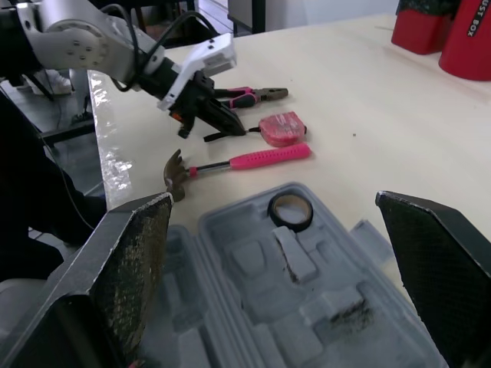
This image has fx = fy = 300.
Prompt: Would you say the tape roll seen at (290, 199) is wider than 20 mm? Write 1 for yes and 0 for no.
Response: 1

